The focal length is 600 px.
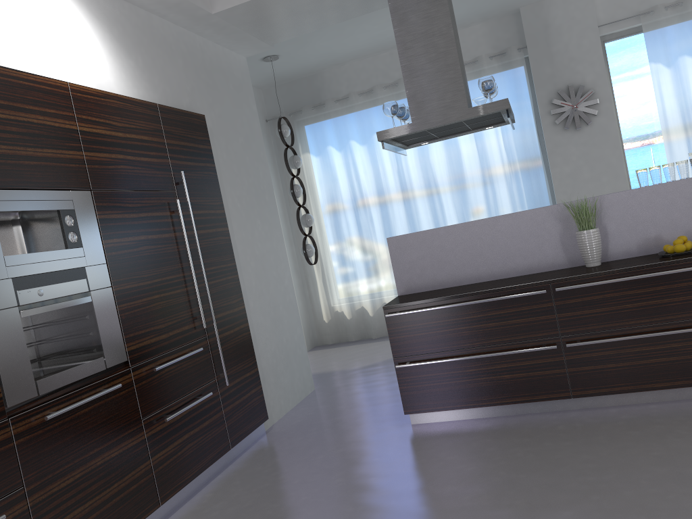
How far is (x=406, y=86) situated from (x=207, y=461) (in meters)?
2.96

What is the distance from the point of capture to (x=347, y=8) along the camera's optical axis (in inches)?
193

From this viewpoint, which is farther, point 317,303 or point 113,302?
point 317,303

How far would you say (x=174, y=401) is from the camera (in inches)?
143

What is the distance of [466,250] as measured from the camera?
435cm

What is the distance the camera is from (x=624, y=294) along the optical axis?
361 cm

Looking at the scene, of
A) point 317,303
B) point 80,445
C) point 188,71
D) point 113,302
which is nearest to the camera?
point 80,445

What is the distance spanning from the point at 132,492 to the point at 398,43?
344 centimetres

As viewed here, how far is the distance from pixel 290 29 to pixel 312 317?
13.2 ft

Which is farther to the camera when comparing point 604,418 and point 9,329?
point 604,418

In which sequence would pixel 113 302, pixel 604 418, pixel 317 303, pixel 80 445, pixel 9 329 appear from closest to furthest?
pixel 9 329, pixel 80 445, pixel 113 302, pixel 604 418, pixel 317 303

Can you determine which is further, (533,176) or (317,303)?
(317,303)

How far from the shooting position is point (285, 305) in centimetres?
546

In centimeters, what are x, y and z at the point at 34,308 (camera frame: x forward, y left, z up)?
(277, 144, -23)

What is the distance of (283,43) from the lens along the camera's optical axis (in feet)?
20.8

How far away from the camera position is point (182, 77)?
4.50 metres

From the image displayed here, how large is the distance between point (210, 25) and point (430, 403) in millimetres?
3300

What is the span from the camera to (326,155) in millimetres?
7712

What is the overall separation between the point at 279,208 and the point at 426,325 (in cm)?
420

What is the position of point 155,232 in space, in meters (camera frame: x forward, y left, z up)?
(3.74, 1.19, 0.17)

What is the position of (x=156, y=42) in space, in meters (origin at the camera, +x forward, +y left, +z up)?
(4.25, 1.34, 1.53)

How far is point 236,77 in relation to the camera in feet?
17.6

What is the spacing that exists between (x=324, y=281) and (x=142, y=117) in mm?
4316
